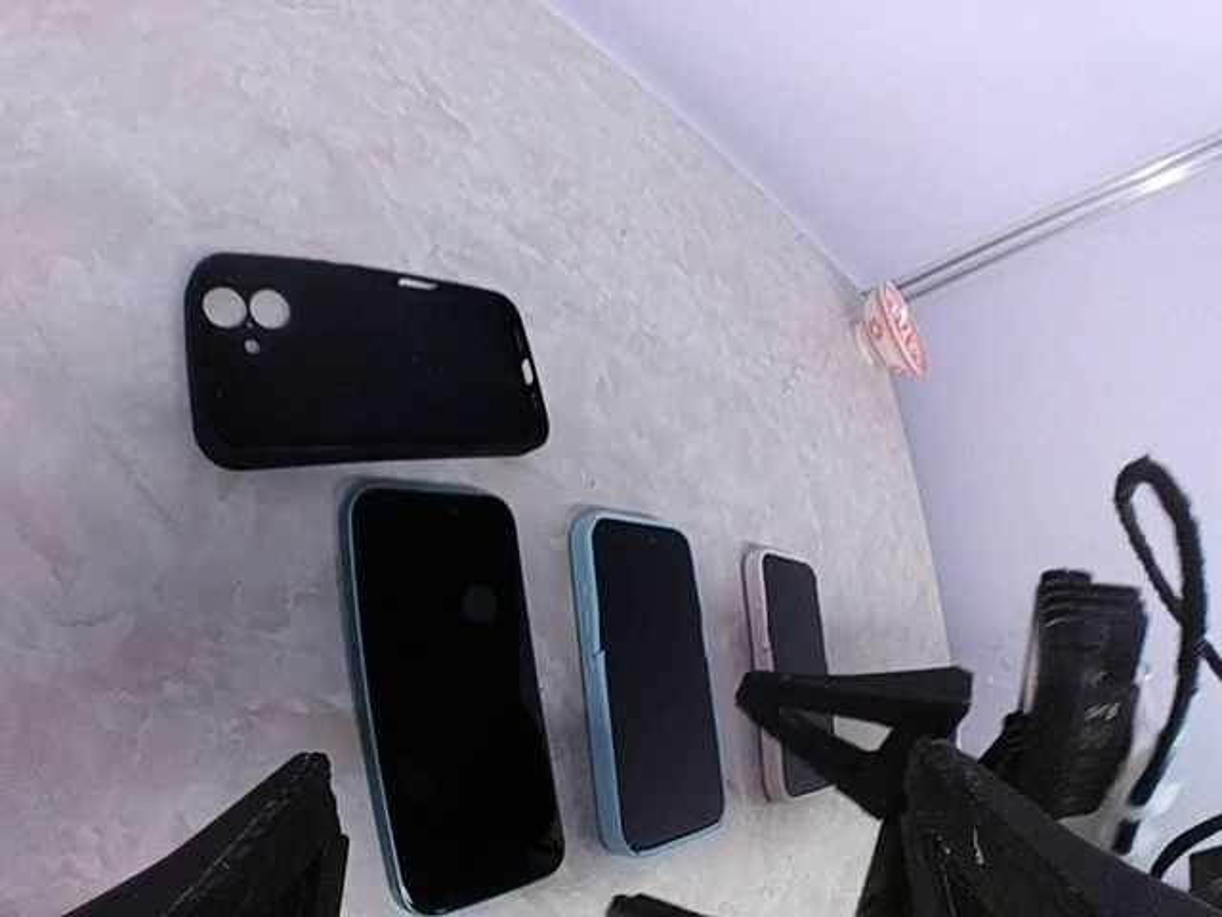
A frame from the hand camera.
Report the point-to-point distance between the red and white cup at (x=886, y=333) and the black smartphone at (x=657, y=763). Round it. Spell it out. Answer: Fifty-eight centimetres
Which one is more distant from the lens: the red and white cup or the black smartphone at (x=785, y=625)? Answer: The red and white cup
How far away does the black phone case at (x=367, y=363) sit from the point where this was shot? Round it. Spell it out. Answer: Twenty-four centimetres
